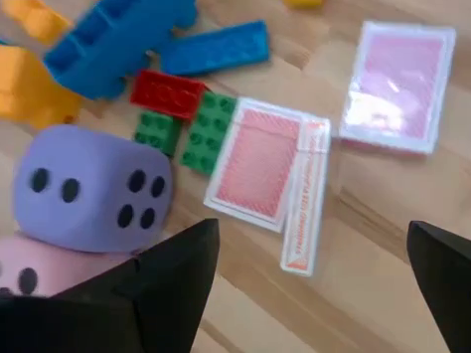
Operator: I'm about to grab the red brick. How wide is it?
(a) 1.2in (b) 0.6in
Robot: a
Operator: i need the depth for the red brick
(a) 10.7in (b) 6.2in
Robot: a
